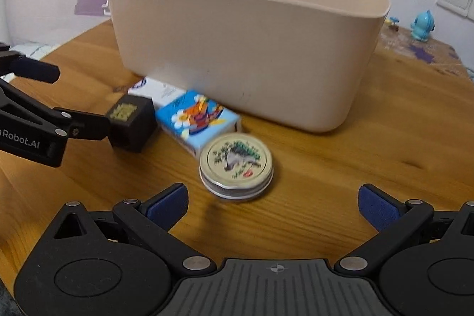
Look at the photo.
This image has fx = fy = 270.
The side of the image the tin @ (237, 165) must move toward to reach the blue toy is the right.
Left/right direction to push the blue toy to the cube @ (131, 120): left.
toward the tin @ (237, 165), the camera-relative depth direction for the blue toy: closer
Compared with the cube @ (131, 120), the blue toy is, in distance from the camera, farther.
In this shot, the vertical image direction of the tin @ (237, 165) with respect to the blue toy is down.
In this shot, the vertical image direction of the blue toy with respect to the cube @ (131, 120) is up.
